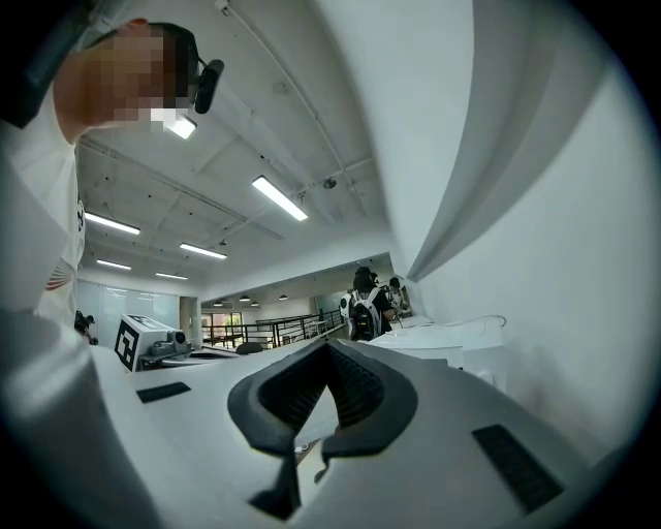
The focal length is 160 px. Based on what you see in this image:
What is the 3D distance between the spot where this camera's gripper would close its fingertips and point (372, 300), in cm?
148.3

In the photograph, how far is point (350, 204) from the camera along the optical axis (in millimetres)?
3390

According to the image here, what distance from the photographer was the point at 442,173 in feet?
1.443

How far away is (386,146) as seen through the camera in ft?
3.408

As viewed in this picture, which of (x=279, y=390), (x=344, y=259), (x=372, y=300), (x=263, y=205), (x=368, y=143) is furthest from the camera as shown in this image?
(x=344, y=259)

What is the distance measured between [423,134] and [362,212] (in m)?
3.286

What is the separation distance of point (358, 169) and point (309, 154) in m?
0.830

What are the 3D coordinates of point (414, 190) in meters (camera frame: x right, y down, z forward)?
(0.519, -0.457, 0.845)

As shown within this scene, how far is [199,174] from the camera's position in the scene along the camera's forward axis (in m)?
1.990

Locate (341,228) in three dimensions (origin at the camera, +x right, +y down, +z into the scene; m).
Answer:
(0.273, -0.909, 3.917)

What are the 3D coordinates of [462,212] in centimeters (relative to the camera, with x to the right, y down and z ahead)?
(66.4, -26.3, 62.9)

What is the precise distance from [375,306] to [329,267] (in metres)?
2.437

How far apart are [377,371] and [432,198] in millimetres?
807

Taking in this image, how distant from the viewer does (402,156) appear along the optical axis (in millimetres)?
811

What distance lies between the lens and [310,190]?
9.035ft

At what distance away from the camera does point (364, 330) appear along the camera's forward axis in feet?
4.933

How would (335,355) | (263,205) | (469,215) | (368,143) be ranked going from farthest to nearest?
(263,205) > (368,143) > (469,215) > (335,355)

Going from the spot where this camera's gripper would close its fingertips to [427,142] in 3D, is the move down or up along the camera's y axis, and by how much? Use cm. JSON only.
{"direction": "up", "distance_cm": 51.8}

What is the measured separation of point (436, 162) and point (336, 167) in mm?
2313

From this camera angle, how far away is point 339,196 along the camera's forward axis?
309.5 cm

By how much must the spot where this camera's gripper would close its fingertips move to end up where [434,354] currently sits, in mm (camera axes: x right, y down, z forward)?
(279, 185, 226)

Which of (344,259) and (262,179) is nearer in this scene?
(262,179)

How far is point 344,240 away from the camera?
12.622 feet

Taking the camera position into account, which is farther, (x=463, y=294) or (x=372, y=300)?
(x=372, y=300)

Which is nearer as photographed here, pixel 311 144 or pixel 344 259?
pixel 311 144

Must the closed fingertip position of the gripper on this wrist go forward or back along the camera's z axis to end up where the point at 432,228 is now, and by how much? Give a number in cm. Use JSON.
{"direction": "forward", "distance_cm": 69.6}

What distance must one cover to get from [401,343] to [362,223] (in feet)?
11.711
